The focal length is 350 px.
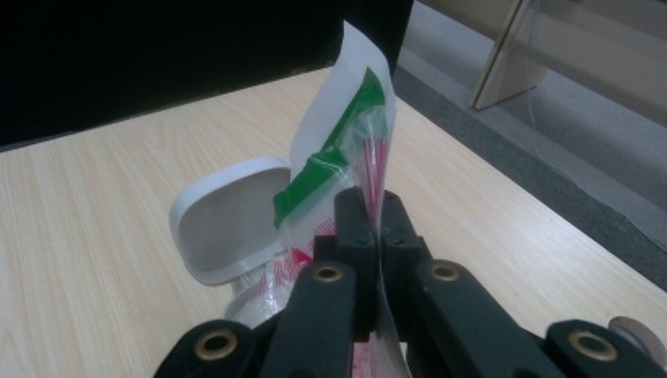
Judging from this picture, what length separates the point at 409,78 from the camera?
1835mm

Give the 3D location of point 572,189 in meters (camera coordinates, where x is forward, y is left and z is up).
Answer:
(1.388, -0.939, 0.000)

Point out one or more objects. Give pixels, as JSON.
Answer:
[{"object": "small round disc", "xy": [635, 336]}]

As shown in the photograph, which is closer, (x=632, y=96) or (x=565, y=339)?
(x=565, y=339)

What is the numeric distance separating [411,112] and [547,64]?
3.768ft

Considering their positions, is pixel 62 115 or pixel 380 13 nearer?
pixel 62 115

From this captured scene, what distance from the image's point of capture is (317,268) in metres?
0.072

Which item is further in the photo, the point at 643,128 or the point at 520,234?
the point at 643,128

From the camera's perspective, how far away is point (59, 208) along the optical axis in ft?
1.180

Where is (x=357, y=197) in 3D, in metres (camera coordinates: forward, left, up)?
(0.106, -0.007, -0.002)

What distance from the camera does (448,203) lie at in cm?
42.0

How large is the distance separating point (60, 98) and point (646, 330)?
0.846 meters

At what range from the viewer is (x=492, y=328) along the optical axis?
0.181 ft

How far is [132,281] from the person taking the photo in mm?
315

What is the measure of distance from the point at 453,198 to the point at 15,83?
667 millimetres

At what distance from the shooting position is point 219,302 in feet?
1.016

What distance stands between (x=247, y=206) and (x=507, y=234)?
1.049 feet

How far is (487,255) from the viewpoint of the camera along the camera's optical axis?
0.373 meters
